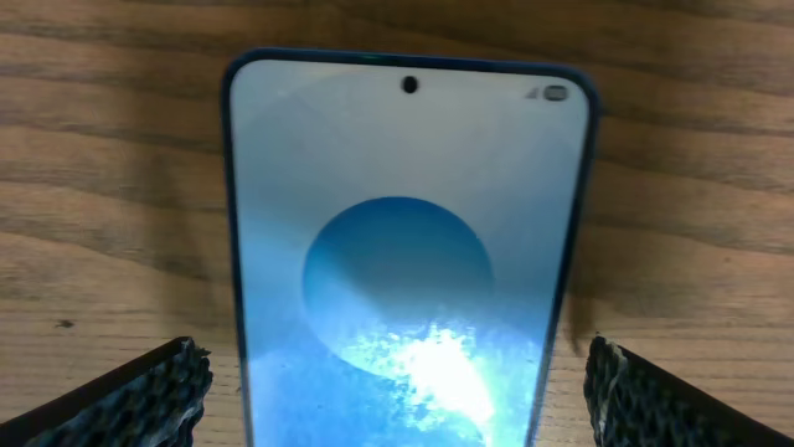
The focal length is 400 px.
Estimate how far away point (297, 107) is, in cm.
8.3
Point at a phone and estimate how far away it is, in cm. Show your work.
Location: (410, 159)
Opposite edges: (232, 248), (571, 248)
Apparent size = 571 − 232 = 339 px
Actual size ≈ 7.9 cm
Distance = focal length × actual size ÷ apparent size = 400 × 7.9 ÷ 339 = 9.3 cm
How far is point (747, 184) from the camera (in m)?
0.091
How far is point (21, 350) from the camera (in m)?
0.105
